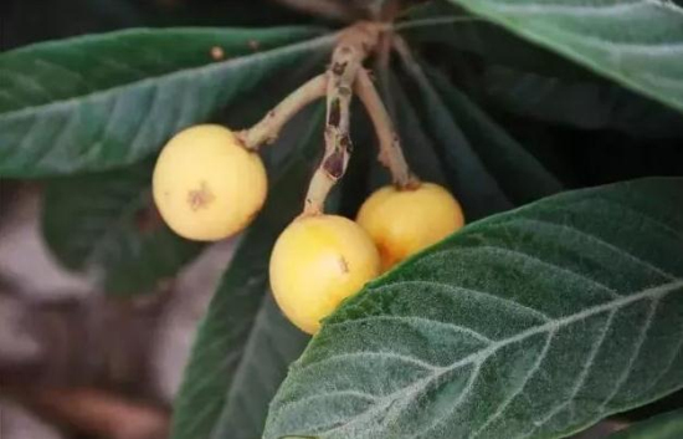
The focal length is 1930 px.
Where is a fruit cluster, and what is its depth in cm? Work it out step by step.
Location: (314, 240)
Edges: (155, 168), (463, 223)
Size in pixels = √((463 - 155)² + (223 - 168)²) = 313 px
True size ≈ 9.3 cm
Distance from the camera = focal length · true size / size in pixels = 1930 · 9.3 / 313 = 57.3 cm
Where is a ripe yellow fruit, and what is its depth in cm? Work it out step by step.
Location: (321, 268)
Edges: (283, 311), (355, 224)
Size in pixels = √((355 - 283)² + (311 - 224)²) = 113 px
True size ≈ 3.2 cm
Distance from the camera = focal length · true size / size in pixels = 1930 · 3.2 / 113 = 54.7 cm
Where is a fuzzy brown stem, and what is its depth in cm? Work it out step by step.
Location: (340, 112)
Edges: (316, 214), (363, 23)
Size in pixels = √((363 - 316)² + (214 - 23)²) = 197 px
True size ≈ 5.9 cm
Distance from the camera = focal length · true size / size in pixels = 1930 · 5.9 / 197 = 57.8 cm
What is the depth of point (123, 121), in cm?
62.0
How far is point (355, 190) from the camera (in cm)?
66.4
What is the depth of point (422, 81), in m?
0.657
